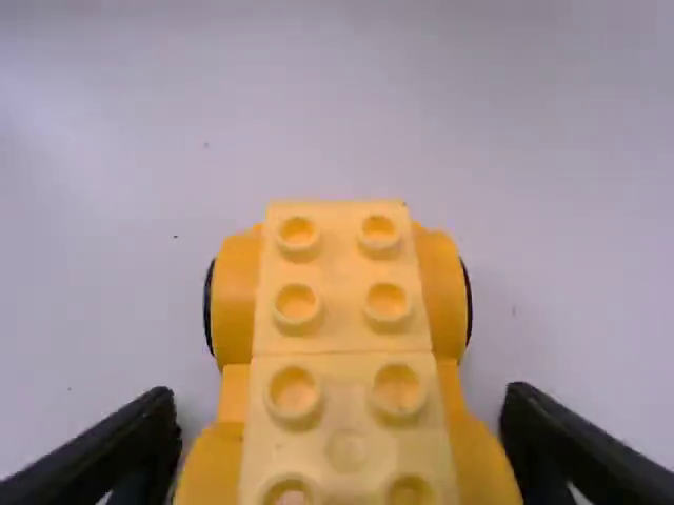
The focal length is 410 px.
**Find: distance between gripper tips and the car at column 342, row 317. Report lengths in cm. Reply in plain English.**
The straight-line distance between the gripper tips and the car at column 342, row 317 is 3.1 centimeters.

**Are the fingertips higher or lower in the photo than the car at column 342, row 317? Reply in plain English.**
The fingertips are lower in the photo.

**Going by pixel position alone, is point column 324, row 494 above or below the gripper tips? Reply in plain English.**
In the photo, point column 324, row 494 is below the gripper tips.

